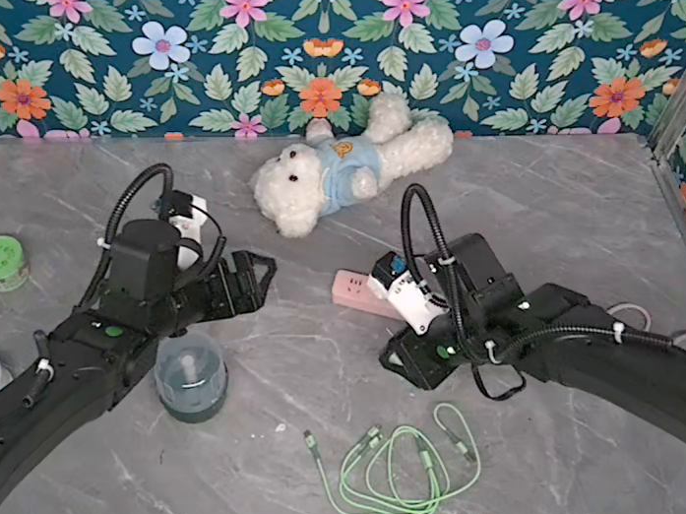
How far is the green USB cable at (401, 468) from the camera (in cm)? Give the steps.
Actual size ≈ 20.0 cm
Edges: (319, 484), (483, 452)
Size in the image = √((483 − 319)² + (484 − 452)²) = 167 px
Focal length ≈ 720 px
Depth = focal length × actual size / size in the image = 720 × 20.0 / 167 = 86.2 cm
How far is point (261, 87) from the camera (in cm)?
118.2
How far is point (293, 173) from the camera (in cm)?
106.0
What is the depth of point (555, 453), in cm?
89.3
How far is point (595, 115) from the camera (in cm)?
123.3
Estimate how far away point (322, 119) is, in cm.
122.8
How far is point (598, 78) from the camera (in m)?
1.172
